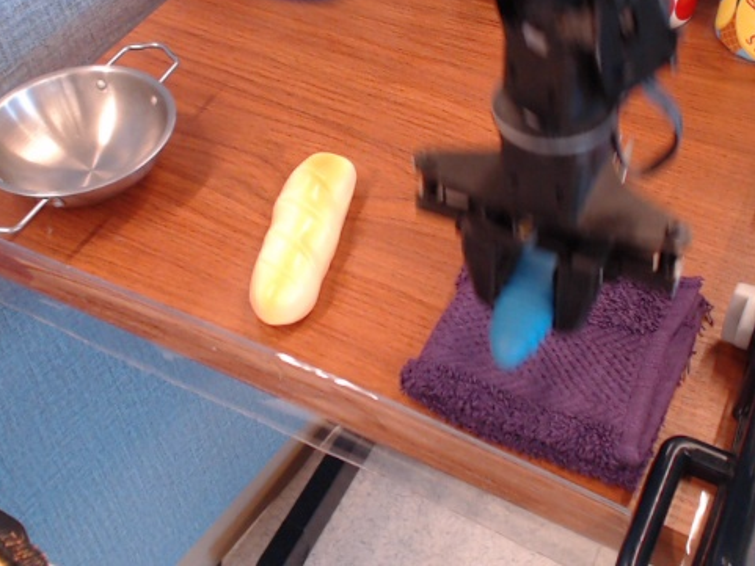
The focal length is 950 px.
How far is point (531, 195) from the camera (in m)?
0.323
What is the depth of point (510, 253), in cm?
37.7
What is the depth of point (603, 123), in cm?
29.7
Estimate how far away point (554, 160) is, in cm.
30.6
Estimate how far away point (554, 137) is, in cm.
29.3
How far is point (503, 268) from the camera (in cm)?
37.2
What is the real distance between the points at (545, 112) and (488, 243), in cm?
7.4
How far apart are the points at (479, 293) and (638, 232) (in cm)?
7.9
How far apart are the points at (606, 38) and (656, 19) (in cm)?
2.3
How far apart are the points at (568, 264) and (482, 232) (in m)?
0.033
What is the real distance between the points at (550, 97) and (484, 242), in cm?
8.1
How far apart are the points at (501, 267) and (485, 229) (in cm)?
2.8
